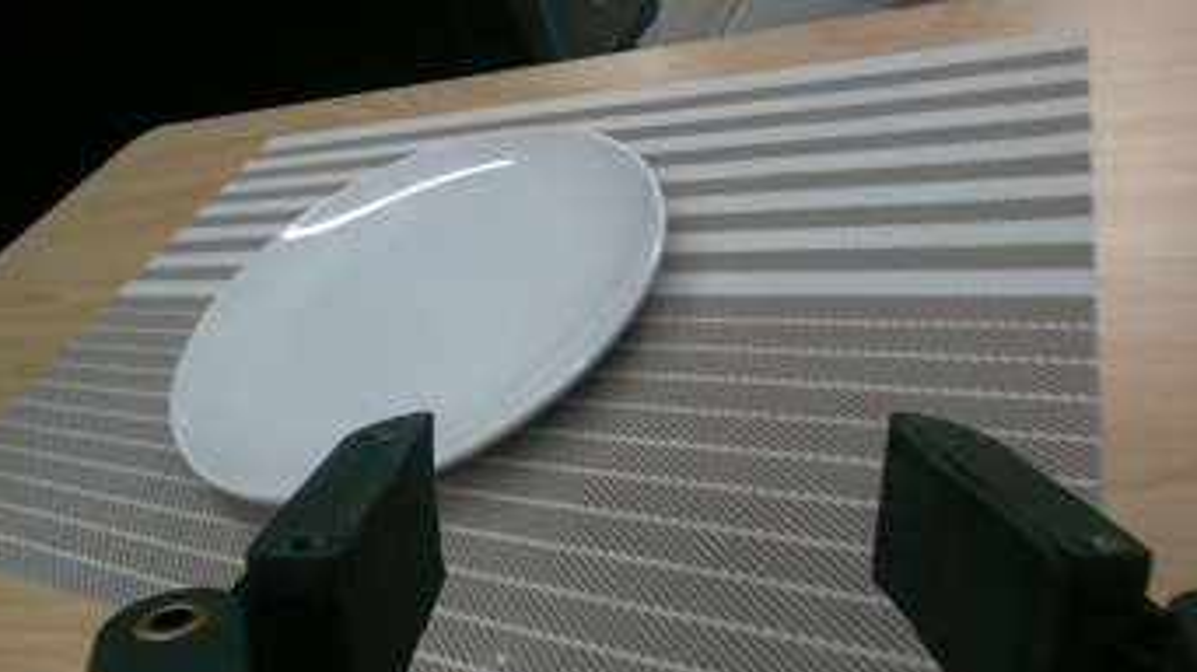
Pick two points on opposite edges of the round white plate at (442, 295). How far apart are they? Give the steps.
Actual size ≈ 19.4 cm
Edges: (194, 464), (642, 165)
Apparent size = sqrt((642 - 194)^2 + (464 - 165)^2) = 539 px
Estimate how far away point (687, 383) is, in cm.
23.5
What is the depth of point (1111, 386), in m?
0.188
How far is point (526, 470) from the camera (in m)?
0.234
